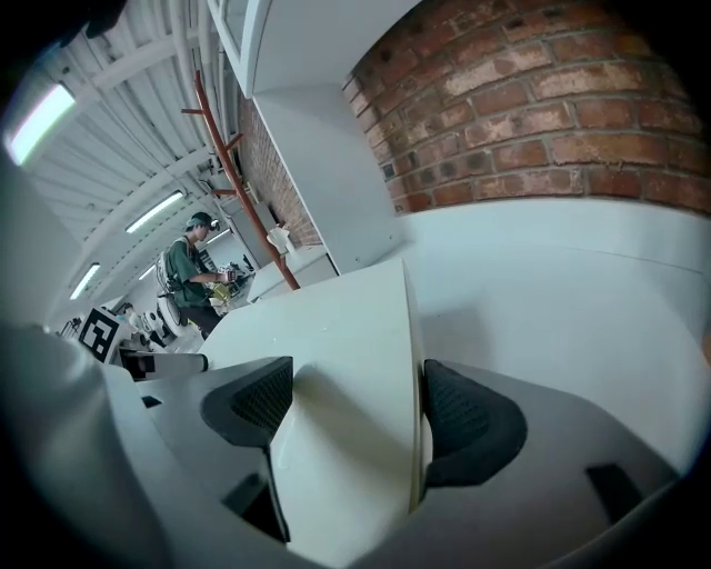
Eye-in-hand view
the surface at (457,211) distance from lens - 0.319 m.
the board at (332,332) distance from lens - 0.104 m.
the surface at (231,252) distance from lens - 4.810 m.
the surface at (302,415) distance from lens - 0.073 m.
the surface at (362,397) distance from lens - 0.071 m.
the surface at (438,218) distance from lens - 0.365 m.
